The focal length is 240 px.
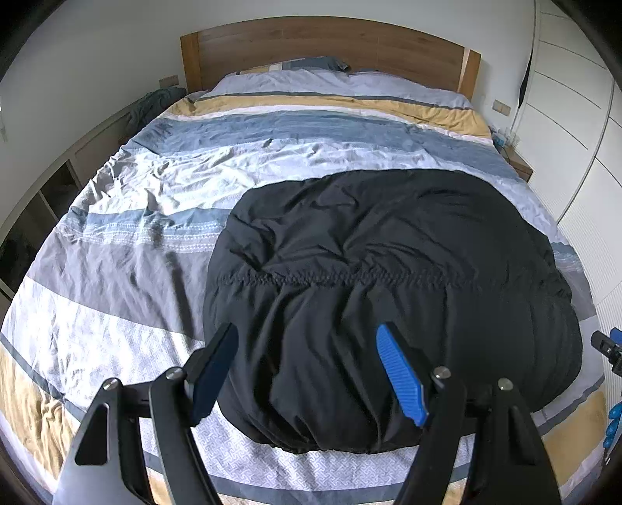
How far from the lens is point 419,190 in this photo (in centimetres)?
25.2

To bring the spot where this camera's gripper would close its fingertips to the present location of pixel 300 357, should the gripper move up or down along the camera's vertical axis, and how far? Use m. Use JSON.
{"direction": "down", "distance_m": 0.032}

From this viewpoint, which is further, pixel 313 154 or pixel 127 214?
pixel 313 154

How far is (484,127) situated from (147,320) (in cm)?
146.7

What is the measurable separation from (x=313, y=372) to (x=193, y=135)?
878mm

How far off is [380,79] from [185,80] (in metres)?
1.246

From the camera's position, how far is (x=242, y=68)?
1.058m

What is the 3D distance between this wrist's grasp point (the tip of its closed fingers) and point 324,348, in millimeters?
42

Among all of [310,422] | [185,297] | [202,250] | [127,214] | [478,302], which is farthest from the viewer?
[127,214]

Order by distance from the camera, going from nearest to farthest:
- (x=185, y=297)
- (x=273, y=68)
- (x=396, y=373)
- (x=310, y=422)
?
(x=396, y=373), (x=310, y=422), (x=185, y=297), (x=273, y=68)

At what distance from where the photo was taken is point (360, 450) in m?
0.152

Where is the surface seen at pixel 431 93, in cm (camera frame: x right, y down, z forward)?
(64.9, -89.2, 90.0)

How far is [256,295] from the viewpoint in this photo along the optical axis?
0.199m

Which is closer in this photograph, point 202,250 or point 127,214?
point 202,250

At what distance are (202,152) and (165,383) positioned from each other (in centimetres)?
72.0

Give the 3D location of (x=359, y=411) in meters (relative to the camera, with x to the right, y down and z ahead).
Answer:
(0.037, 0.108, 0.145)

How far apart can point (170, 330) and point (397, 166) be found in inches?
24.74

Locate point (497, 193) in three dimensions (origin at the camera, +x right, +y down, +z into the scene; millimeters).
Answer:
(265, -96, 248)

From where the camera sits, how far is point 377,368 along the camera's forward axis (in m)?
0.156

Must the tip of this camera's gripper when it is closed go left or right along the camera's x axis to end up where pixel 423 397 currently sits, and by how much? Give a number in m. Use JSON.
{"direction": "right", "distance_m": 0.038}

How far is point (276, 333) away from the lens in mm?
176

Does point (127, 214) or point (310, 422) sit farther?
point (127, 214)

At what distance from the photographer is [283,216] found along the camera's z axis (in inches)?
11.22

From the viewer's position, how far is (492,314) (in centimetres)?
16.1

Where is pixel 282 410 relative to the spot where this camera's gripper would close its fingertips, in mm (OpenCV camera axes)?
(-19, 73, 19)

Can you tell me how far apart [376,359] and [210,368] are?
4.85 inches

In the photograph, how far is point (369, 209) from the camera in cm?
26.0
